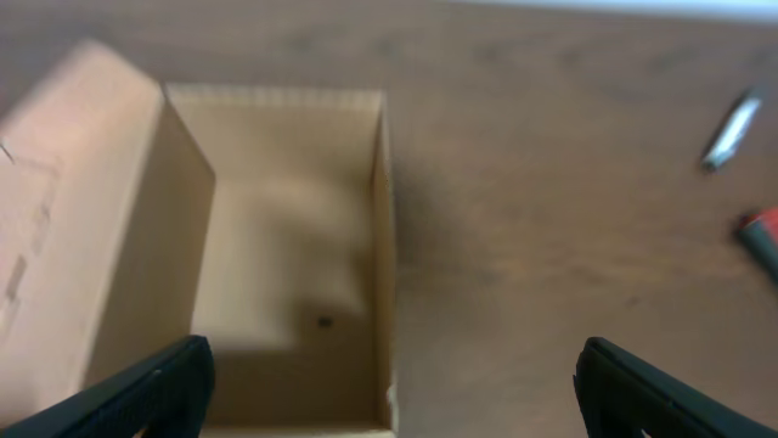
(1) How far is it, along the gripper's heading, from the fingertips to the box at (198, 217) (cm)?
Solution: 19.3 cm along the approach axis.
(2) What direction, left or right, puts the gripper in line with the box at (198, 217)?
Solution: Pretty sure it's left.
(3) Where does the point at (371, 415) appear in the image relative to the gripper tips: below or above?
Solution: In the image, the point at (371, 415) is below the gripper tips.
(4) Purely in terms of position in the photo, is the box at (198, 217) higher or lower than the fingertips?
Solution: The box at (198, 217) is higher in the photo.
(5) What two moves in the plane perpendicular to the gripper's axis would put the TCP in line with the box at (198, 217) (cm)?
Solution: Move 14.3 cm to the left and 5.5 cm down.
